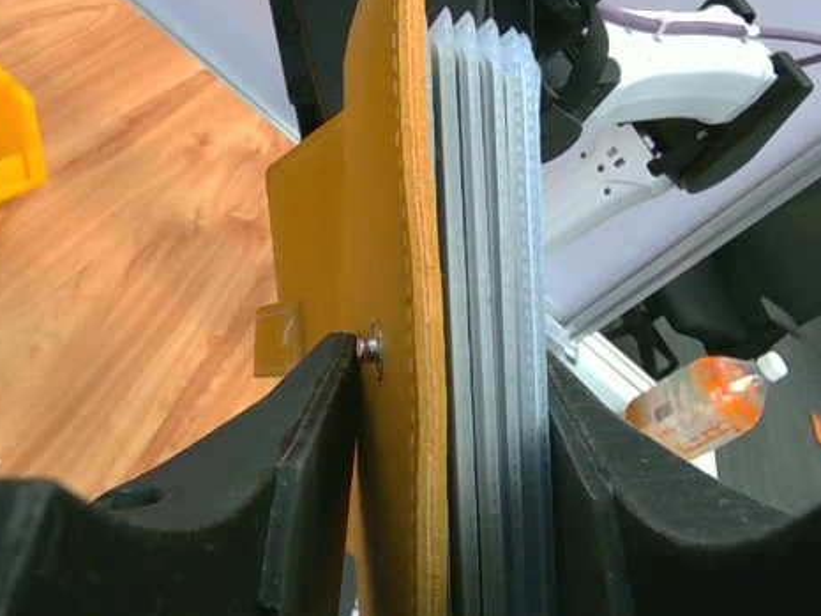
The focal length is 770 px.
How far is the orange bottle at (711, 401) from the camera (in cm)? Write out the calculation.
Real size ≈ 9.8 cm
Edges: (691, 365), (733, 438)
Size in the image = sqrt((733 - 691)^2 + (438 - 365)^2) = 84 px
Depth = focal length * real size / size in the image = 770 * 9.8 / 84 = 89.8 cm
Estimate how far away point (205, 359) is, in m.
0.609
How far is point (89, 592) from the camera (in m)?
0.039
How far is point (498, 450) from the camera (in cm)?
9.9
